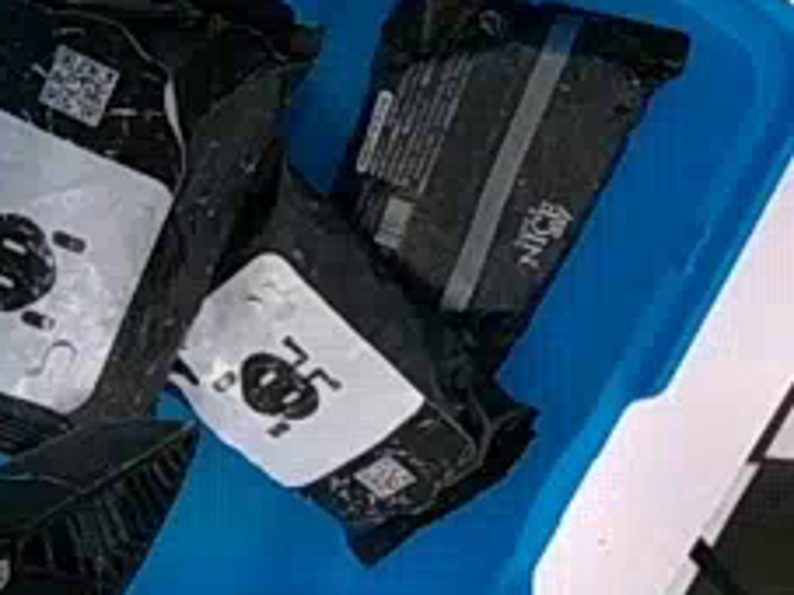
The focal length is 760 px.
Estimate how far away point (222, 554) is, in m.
0.285
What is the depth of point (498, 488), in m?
0.251
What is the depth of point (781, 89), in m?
0.210
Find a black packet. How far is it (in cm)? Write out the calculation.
Pixel: (330, 376)
Edge pixels: (253, 460), (411, 302)
Span in the image = sqrt((411 - 253)**2 + (460 - 302)**2) = 223 px
Actual span ~ 6.7 cm
Distance = focal length * actual span / span in the image = 760 * 6.7 / 223 = 22.8 cm
